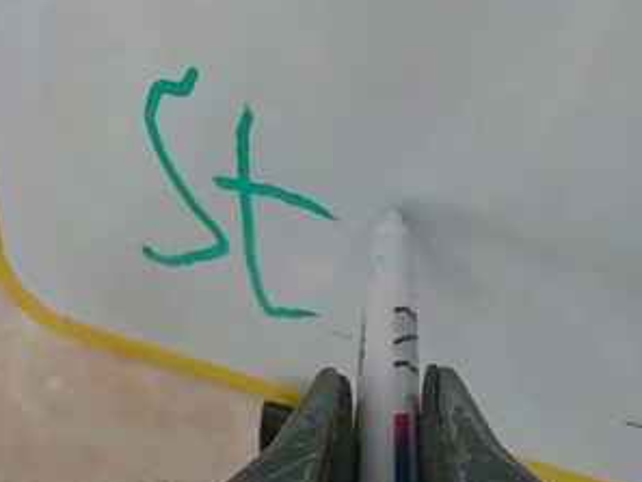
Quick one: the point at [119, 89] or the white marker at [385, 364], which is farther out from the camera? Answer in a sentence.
Measured from the camera, the farther of the white marker at [385, 364] and the point at [119, 89] is the point at [119, 89].
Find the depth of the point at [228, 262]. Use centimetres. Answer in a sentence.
The range from the camera to the point at [228, 262] is 23.8 cm.
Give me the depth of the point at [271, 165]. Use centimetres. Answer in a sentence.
The camera sees the point at [271, 165] at a depth of 21.6 cm.
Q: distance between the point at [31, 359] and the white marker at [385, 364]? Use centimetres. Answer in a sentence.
The 3D distance between the point at [31, 359] and the white marker at [385, 364] comes to 18.0 cm.
